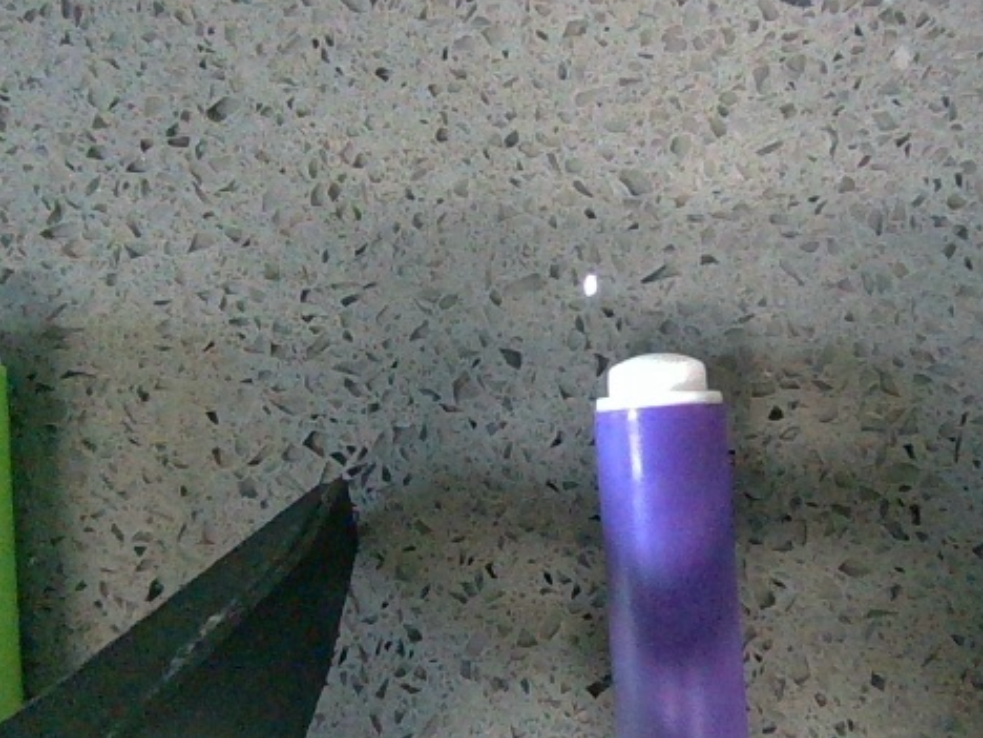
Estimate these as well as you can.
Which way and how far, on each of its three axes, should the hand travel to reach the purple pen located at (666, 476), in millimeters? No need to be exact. 2mm left; 10mm up; 4mm back
